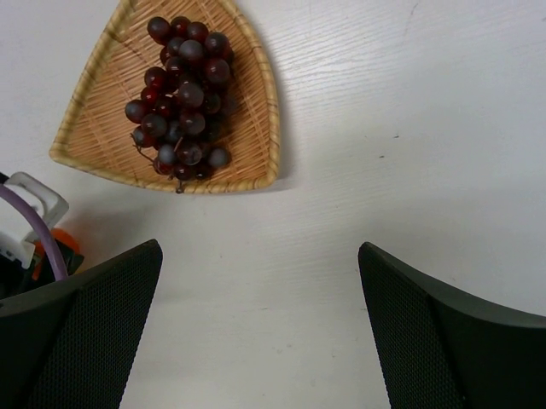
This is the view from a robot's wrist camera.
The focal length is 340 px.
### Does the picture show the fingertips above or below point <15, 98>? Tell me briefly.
The fingertips appear below point <15, 98> in the picture.

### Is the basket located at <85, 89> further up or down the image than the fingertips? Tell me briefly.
The basket located at <85, 89> is further up in the image.

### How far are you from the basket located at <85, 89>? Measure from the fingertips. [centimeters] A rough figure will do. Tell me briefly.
Straight-line range from the fingertips to the basket located at <85, 89>: 29 cm.

